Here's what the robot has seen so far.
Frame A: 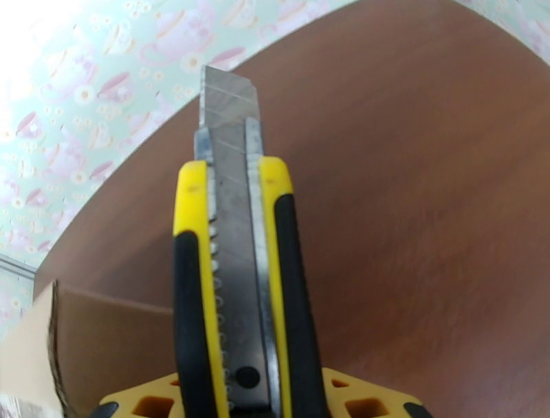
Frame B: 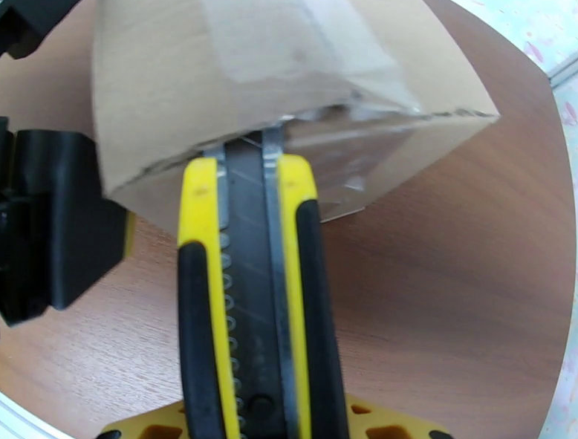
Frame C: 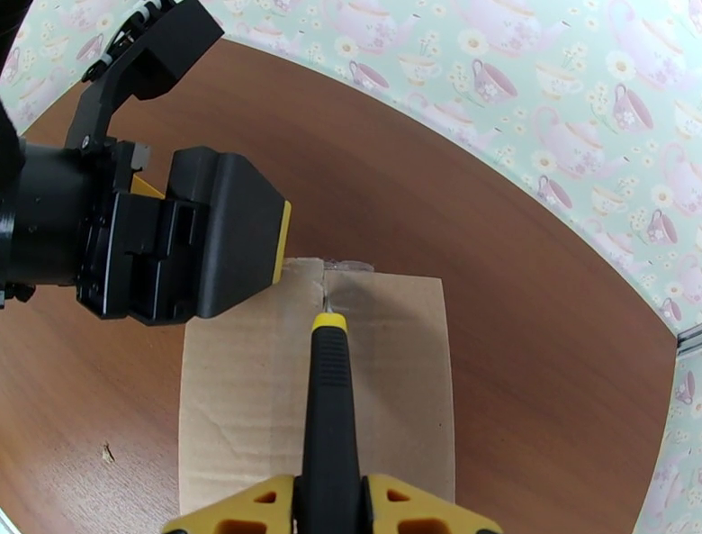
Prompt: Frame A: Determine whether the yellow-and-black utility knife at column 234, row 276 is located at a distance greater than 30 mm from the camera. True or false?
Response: True

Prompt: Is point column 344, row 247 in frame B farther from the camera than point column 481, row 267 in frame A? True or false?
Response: True

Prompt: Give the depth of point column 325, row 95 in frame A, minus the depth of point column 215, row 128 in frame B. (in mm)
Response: 198

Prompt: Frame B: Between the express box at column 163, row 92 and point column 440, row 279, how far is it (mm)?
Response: 258

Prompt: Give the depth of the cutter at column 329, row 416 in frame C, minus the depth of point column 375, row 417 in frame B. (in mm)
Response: 22

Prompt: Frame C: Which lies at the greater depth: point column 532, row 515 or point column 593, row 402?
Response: point column 593, row 402

